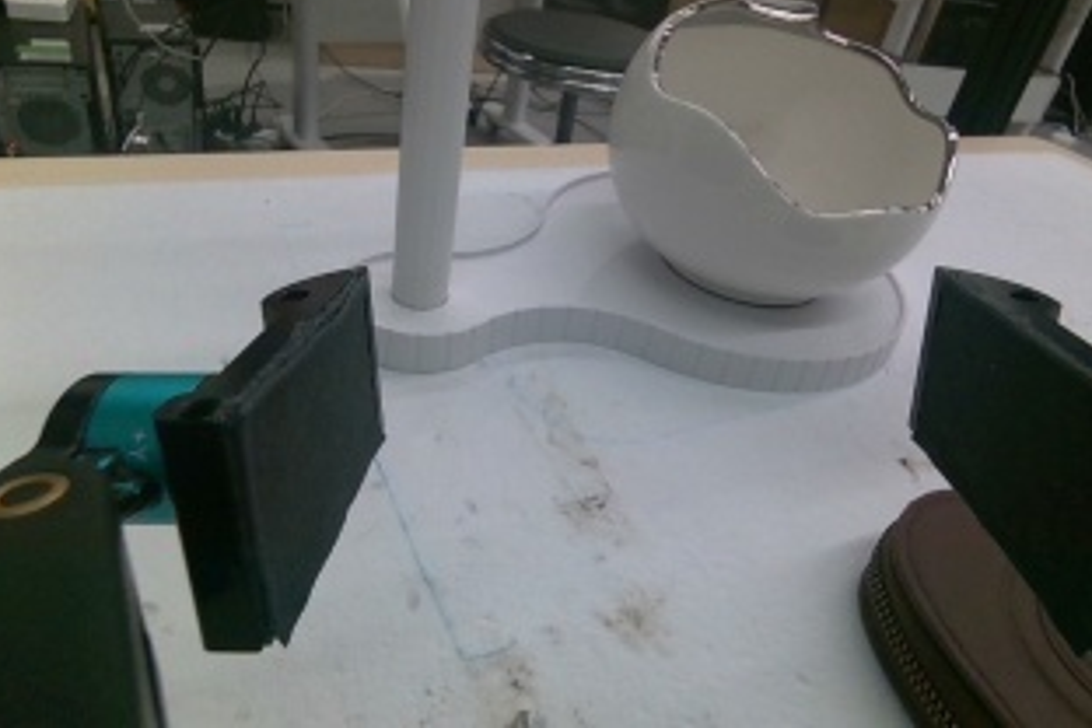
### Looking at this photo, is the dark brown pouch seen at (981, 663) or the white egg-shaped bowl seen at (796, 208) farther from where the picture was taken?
white egg-shaped bowl

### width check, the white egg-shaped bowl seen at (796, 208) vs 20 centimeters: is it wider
no

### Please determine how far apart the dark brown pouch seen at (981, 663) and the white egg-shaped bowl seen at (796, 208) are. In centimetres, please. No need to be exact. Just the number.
15

